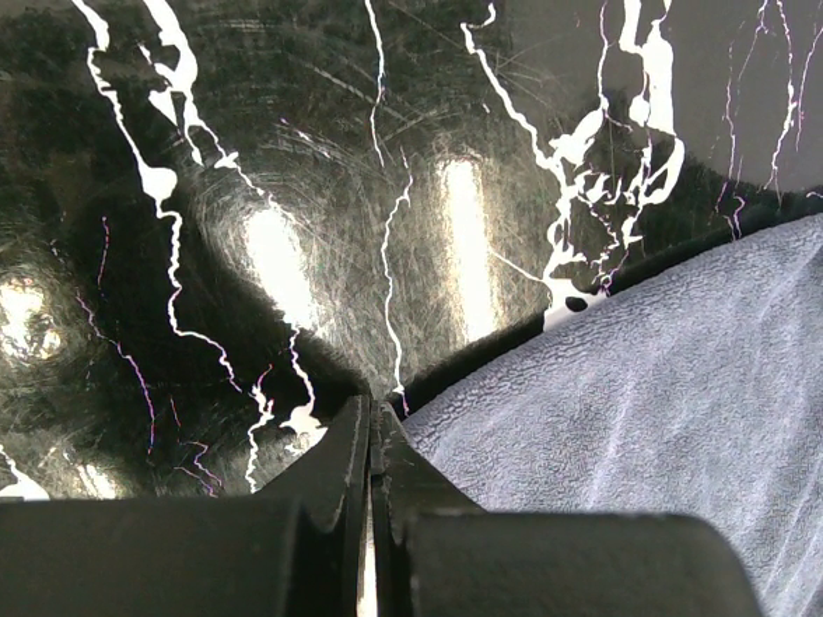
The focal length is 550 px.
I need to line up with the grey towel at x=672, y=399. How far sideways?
Right by 106 mm.

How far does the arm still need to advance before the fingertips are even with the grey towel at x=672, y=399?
27 mm.

